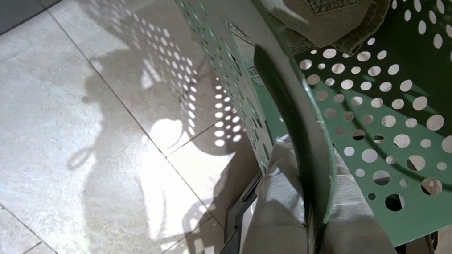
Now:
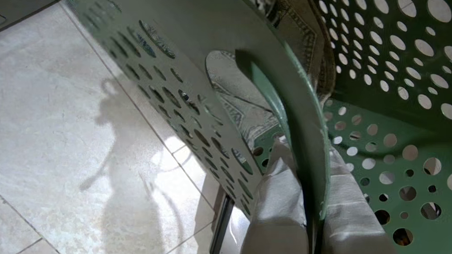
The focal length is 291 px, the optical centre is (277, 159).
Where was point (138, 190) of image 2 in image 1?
[134, 193]
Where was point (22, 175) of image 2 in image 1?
[20, 182]
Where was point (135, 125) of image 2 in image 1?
[128, 130]
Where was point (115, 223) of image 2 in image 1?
[113, 225]
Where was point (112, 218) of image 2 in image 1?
[109, 220]
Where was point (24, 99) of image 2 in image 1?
[17, 107]
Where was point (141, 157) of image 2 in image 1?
[135, 160]
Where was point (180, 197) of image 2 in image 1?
[175, 198]
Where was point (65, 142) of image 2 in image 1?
[60, 149]
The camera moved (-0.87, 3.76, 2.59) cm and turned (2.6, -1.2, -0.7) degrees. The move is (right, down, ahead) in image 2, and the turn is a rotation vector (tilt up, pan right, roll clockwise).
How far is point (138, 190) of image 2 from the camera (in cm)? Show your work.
Same point in image 1: (134, 193)
Lens distortion: small
Without the rotation = (134, 193) rotated by (-2.6, 1.2, 0.7) degrees = (140, 204)
Disparity in y = 204 - 190 = 14 px
Pixels from centre = 204 - 159 = 45 px
Depth = (focal length * move down - pixels from centre * move ahead) / disparity = (291 * 3.76 - 45 * 2.59) / 14 = (1094.16 - 116.55) / 14 = 977.61 / 14 = 69.8 cm
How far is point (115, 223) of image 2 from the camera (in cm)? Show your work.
Same point in image 1: (113, 225)
Lens distortion: small
Without the rotation = (113, 225) rotated by (-2.6, 1.2, 0.7) degrees = (118, 236)
Disparity in y = 236 - 223 = 13 px
Pixels from centre = 236 - 159 = 77 px
Depth = (focal length * move down - pixels from centre * move ahead) / disparity = (291 * 3.76 - 77 * 2.59) / 13 = (1094.16 - 199.43) / 13 = 894.73 / 13 = 68.8 cm
